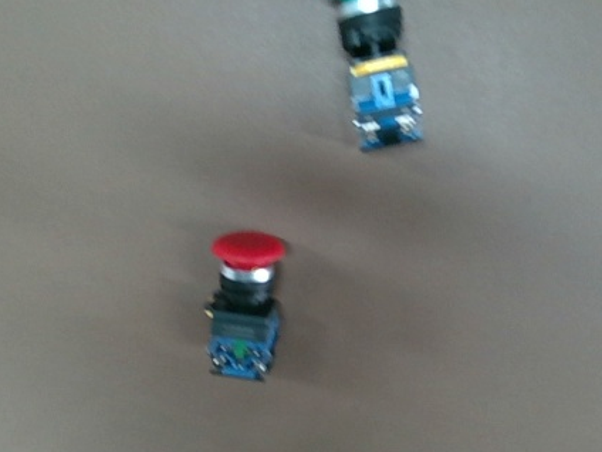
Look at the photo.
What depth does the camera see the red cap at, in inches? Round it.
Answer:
11 inches
